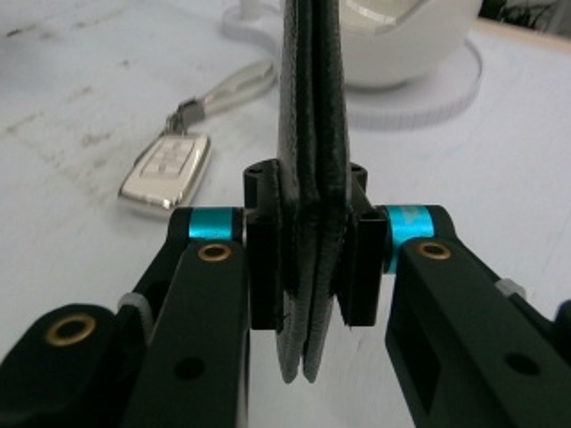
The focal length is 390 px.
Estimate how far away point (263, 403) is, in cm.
16.2
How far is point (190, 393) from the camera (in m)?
0.047
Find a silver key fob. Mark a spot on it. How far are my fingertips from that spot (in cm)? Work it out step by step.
Where the fingertips would meet: pixel (301, 236), depth: about 11.2 cm
Silver key fob: pixel (165, 179), depth: about 22.9 cm
Ahead = object depth - fingertip depth = 22.9 - 11.2 = 11.7 cm
Right of the fingertips: about -7.1 cm
Down from the fingertips: about -2.7 cm
Distance = sqrt(ahead^2 + right^2 + down^2) = sqrt(11.7^2 + (-7.1)^2 + (-2.7)^2) = 13.9 cm
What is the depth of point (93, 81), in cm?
34.8
